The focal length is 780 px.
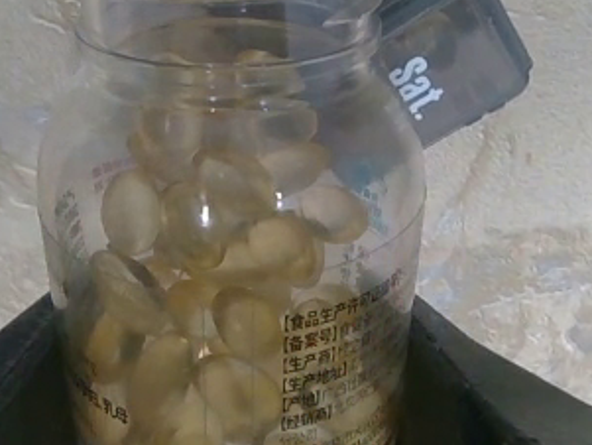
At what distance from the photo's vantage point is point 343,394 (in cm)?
10.4

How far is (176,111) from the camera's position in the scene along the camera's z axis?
0.088 meters

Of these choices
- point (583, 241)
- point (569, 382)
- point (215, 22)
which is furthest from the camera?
point (569, 382)

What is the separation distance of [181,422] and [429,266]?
0.116 metres

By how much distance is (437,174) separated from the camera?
0.602 feet

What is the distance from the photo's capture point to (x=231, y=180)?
89 millimetres

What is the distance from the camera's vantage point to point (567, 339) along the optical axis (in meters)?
0.234

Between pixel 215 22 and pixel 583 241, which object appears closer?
pixel 215 22

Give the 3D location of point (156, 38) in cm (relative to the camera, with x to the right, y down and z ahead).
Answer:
(-1.6, -2.0, 8.5)

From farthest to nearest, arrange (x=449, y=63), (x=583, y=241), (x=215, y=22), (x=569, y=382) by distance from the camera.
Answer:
(x=569, y=382)
(x=583, y=241)
(x=449, y=63)
(x=215, y=22)

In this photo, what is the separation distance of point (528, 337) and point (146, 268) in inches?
6.46

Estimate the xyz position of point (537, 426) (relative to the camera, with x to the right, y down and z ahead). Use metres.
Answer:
(0.024, 0.020, 0.080)

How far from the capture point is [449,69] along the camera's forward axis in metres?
0.137

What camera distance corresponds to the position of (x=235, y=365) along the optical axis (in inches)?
3.80

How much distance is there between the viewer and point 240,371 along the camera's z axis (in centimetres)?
9.7

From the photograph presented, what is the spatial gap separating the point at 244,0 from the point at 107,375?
5.2cm

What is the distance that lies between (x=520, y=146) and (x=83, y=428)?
118 millimetres

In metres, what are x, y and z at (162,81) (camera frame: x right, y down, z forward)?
(-0.015, -0.016, 0.087)

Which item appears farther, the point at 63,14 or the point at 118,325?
the point at 63,14

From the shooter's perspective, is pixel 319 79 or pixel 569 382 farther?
pixel 569 382

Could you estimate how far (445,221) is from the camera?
19.4 cm

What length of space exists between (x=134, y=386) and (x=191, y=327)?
0.042 feet

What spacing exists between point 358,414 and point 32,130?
9.5 cm
